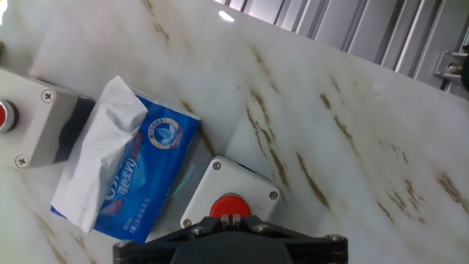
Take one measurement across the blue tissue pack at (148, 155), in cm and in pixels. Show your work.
Physical span ≈ 13.6 cm
Opposite edges: (116, 237), (168, 108)
Span in pixels = √((168 - 116)² + (237 - 108)²) = 139 px
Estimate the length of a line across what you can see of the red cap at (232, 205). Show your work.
Physical span ≈ 2.9 cm
Opposite edges: (212, 205), (248, 205)
Span in pixels = 248 - 212 = 36 px
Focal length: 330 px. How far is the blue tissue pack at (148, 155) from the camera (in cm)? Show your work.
Depth = focal length · physical span / span in pixels = 330 · 13.6 / 139 = 32.3 cm
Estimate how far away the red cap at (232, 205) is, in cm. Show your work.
Depth = focal length · physical span / span in pixels = 330 · 2.9 / 36 = 26.6 cm
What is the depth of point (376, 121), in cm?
37.2
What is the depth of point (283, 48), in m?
0.37
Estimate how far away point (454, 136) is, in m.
0.38
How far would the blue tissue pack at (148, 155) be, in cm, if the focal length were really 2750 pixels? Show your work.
Depth = focal length · physical span / span in pixels = 2750 · 13.6 / 139 = 269.1 cm
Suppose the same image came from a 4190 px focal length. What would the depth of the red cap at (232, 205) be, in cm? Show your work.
Depth = focal length · physical span / span in pixels = 4190 · 2.9 / 36 = 337.5 cm
